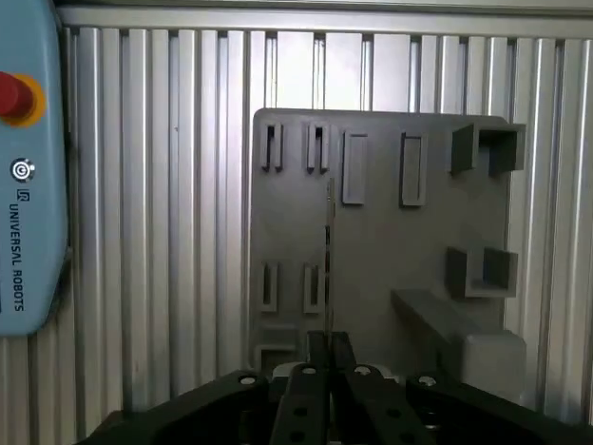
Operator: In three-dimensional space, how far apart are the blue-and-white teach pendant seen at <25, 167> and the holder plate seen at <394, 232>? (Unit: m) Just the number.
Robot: 0.283
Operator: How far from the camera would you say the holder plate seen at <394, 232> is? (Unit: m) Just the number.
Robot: 0.304
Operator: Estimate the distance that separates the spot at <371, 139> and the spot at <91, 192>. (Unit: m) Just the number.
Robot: 0.235
